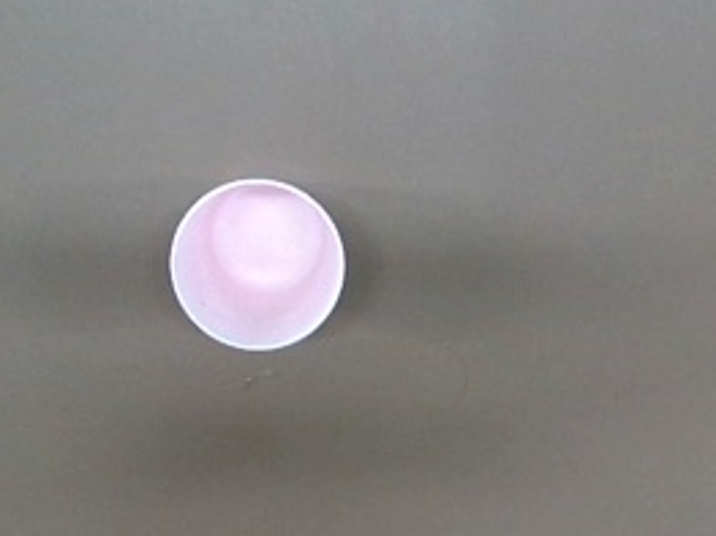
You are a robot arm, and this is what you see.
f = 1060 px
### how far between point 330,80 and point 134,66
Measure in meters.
0.096 m

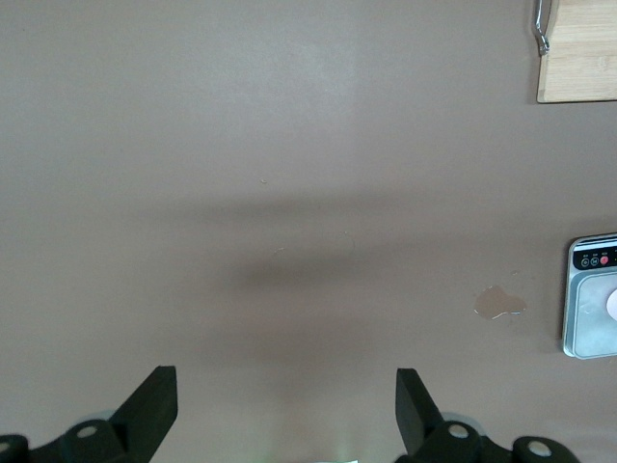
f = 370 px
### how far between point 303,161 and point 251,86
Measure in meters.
0.118 m

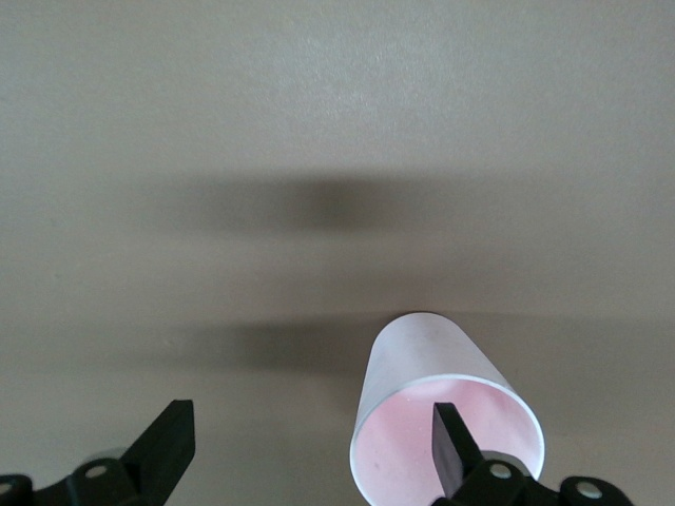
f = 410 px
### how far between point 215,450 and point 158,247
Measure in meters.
0.136 m

